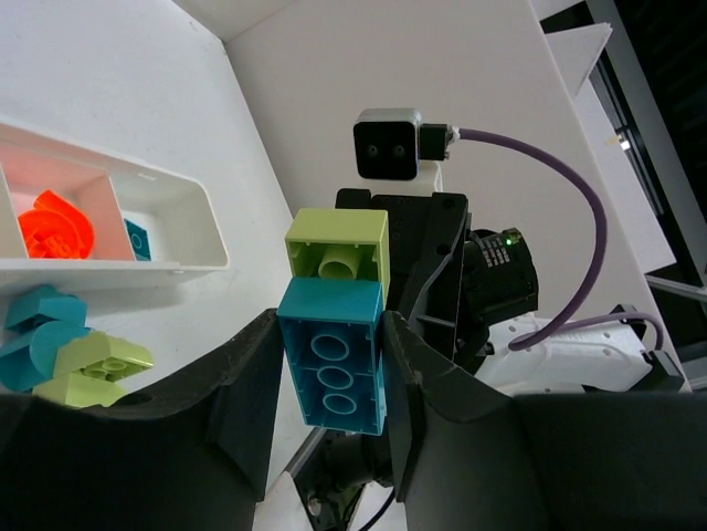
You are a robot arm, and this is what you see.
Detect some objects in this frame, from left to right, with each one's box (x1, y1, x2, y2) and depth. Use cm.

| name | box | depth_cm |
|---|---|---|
| white divided box | [0, 117, 229, 295] | 44.1 |
| orange plastic toy part | [19, 210, 81, 259] | 28.6 |
| orange plastic toy part | [34, 190, 95, 259] | 29.3 |

